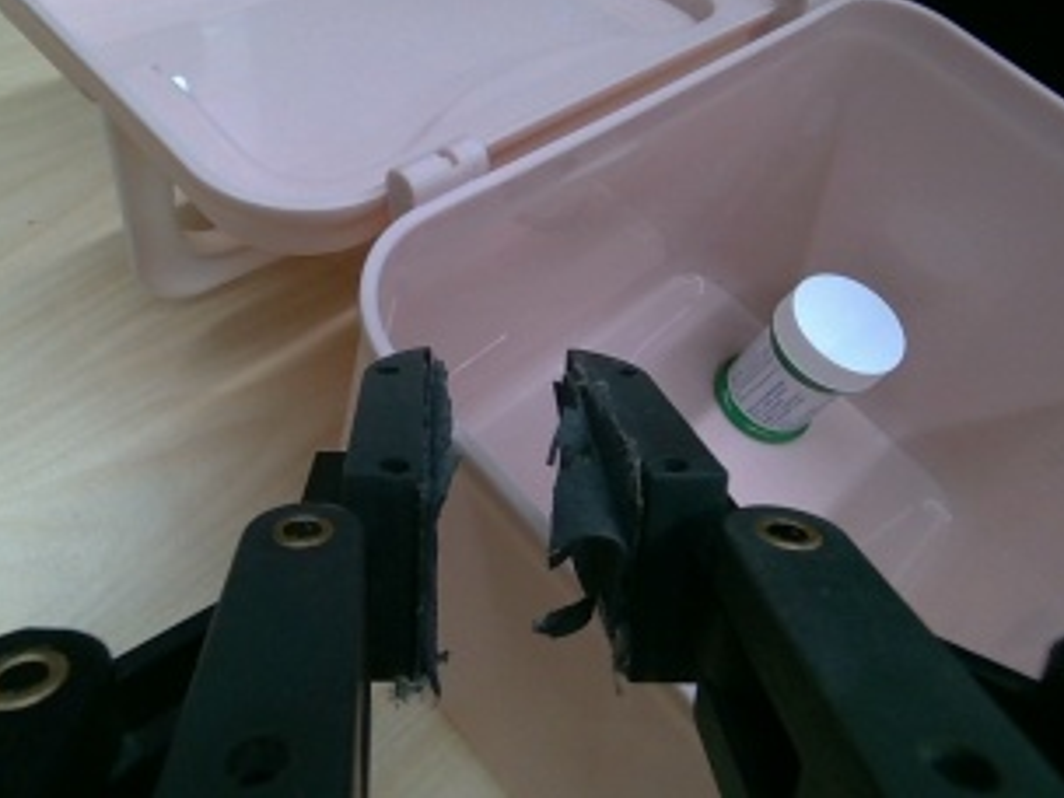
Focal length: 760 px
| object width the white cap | 38 mm |
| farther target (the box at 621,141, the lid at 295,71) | the lid |
